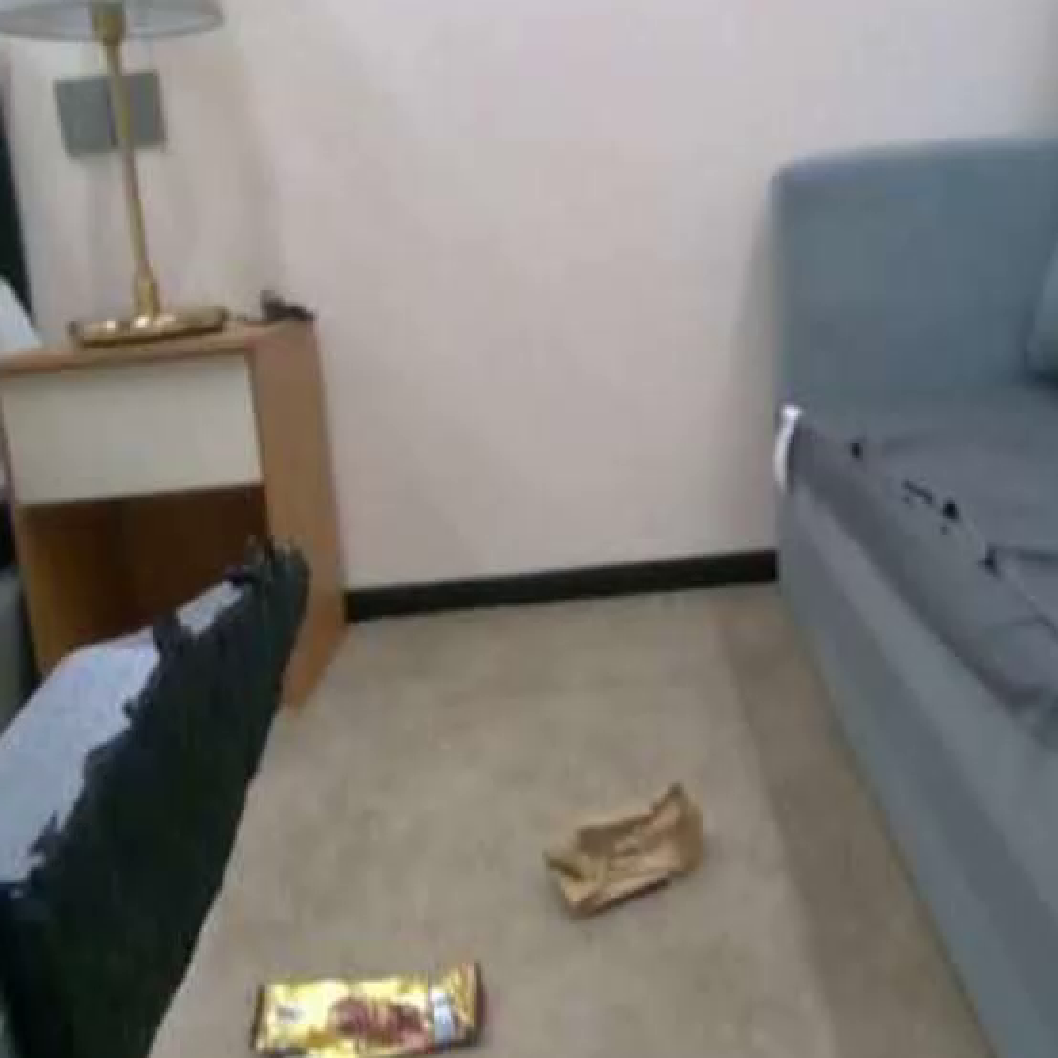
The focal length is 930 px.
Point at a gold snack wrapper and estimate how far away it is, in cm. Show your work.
Location: (321, 1026)
Edge pixels: (255, 1033), (481, 1010)
Size in the image = √((481 − 255)² + (1033 − 1010)²) = 227 px
True size ≈ 20.6 cm
Depth = focal length × true size ÷ size in the image = 930 × 20.6 ÷ 227 = 84.4 cm
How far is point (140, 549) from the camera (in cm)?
164.5
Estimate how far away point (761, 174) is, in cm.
161.9
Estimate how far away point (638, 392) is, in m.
1.692
